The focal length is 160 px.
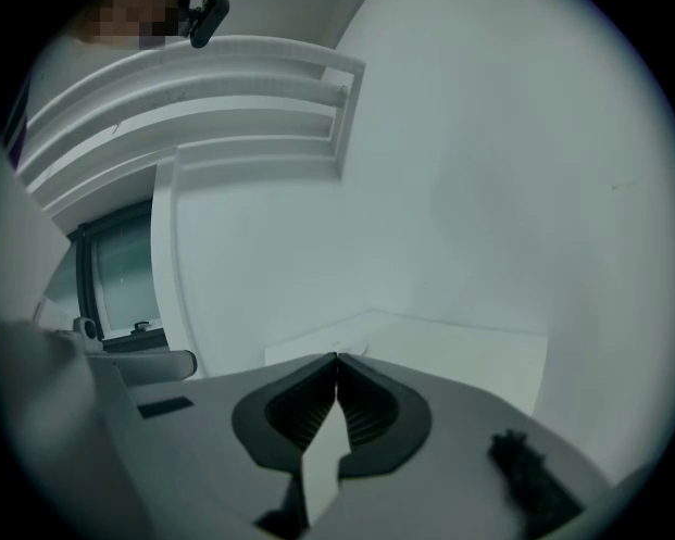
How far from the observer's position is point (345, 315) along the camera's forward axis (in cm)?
89.4

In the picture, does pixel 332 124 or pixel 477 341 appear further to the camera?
pixel 332 124

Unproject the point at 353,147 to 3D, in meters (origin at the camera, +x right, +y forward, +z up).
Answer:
(0.086, 0.759, 0.660)

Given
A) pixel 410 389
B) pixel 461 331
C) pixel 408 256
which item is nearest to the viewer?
pixel 410 389

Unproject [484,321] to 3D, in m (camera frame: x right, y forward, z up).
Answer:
(0.450, 0.391, -0.157)

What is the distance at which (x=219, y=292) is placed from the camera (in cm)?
63.8

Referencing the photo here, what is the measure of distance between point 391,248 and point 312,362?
673 mm

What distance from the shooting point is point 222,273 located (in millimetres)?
651

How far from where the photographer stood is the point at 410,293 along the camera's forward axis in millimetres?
652

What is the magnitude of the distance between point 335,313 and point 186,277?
74.8 centimetres

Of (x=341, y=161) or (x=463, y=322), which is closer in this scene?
(x=463, y=322)

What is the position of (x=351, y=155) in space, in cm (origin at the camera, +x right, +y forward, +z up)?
(7.6, 79.2, 62.6)

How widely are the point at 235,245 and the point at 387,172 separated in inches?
29.40

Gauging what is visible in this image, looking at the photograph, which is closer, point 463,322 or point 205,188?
point 463,322

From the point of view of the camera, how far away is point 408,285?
655 mm

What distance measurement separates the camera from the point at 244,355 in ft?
2.14

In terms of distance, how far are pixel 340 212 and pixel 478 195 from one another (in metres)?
0.71

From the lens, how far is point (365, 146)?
2.230ft

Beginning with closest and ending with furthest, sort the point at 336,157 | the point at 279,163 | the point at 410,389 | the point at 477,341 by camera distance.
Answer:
the point at 410,389 < the point at 477,341 < the point at 279,163 < the point at 336,157

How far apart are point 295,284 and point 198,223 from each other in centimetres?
55.1

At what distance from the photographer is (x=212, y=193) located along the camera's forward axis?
645 millimetres

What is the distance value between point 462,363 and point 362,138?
974mm

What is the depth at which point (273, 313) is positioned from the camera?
0.73 m
